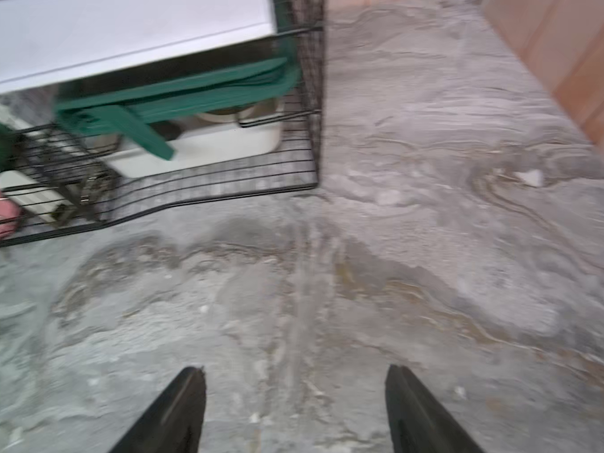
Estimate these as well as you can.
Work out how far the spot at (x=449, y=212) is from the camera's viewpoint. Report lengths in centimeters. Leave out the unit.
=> 27.4
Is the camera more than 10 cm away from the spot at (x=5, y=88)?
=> yes
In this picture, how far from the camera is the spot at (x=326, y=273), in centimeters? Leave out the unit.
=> 26.2
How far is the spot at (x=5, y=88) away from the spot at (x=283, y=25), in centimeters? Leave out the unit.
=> 17.1
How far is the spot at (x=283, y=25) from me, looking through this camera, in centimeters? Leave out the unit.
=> 17.1
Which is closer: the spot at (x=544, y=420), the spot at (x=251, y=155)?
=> spot at (x=544, y=420)
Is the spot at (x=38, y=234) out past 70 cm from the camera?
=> no
